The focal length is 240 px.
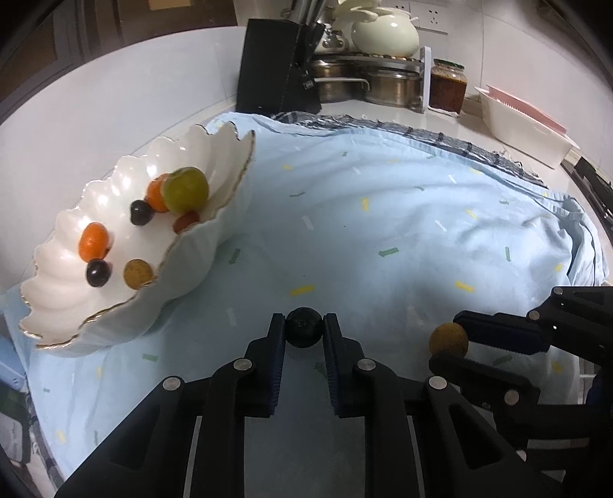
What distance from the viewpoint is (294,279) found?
160mm

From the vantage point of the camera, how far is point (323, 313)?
142 mm

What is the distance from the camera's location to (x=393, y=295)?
0.469 feet

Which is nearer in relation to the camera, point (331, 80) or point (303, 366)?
point (303, 366)

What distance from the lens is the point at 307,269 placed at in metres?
0.164

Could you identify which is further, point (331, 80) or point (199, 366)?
point (331, 80)

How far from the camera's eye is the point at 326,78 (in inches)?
16.34

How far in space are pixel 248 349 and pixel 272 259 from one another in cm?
8.9

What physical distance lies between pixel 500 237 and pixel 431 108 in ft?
1.536

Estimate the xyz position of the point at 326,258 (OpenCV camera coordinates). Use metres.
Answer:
(0.016, -0.002, 0.168)

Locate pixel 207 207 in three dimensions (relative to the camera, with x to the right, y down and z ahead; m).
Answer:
(-0.092, -0.051, 0.208)

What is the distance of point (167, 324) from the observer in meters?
0.145

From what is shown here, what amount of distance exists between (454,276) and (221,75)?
542mm

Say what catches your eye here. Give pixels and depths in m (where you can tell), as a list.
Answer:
- green fruit (186,190): 0.184 m
- white tub (521,130)
- light blue cloth (383,214): 0.190 m
- jar (447,88): 0.370 m
- cream pot (385,36)
- black knife block (276,72): 0.319 m

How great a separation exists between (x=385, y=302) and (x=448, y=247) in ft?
0.249

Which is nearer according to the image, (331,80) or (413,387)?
(413,387)

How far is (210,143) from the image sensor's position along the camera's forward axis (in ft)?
0.741

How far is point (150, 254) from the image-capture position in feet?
0.611
